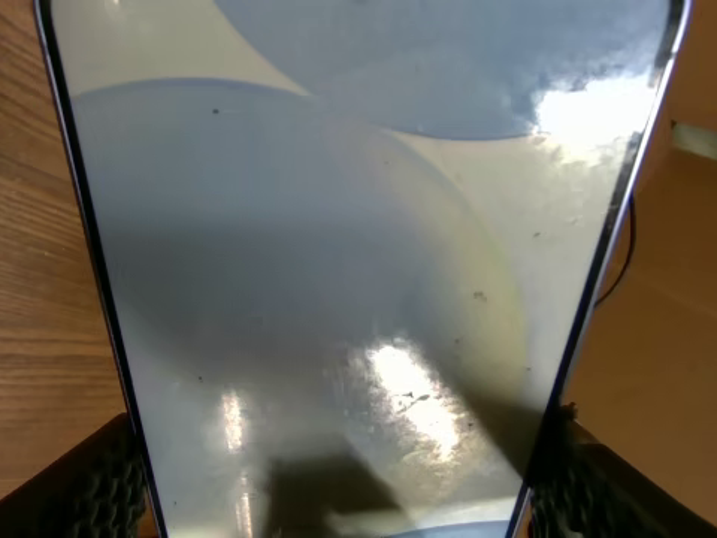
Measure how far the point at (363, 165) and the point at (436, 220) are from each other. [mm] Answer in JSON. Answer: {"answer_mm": 13}
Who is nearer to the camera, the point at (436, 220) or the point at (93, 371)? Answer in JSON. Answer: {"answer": "point at (436, 220)"}
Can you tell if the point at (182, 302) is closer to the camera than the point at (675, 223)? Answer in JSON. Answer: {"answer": true}
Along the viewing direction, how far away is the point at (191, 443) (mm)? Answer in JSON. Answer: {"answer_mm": 82}
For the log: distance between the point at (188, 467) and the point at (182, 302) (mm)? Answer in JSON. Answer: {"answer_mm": 34}
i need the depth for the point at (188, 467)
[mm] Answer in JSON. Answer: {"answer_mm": 85}
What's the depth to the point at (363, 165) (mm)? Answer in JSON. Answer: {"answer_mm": 64}
